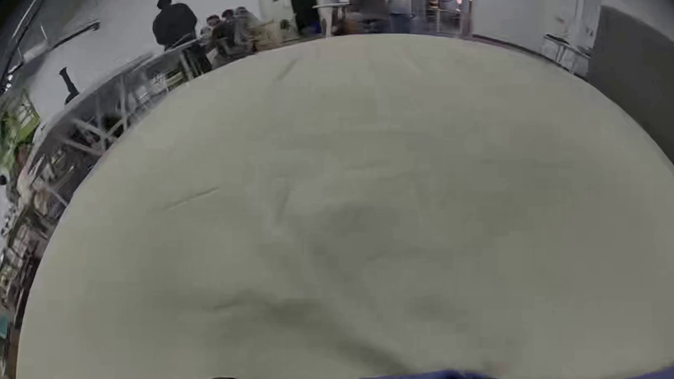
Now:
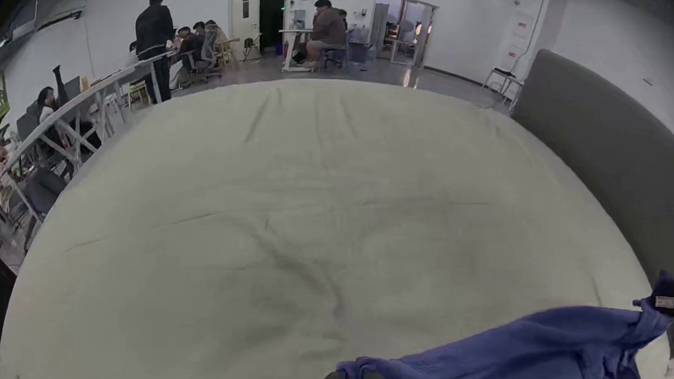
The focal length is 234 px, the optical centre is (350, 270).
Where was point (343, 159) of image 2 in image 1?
[416, 99]
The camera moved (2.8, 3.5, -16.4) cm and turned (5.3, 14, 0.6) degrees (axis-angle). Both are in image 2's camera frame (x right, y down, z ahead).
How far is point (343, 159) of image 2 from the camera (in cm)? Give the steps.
In image 1: (416, 99)
Lens distortion: too large to triangulate
Depth by eye ~ 39.9 cm
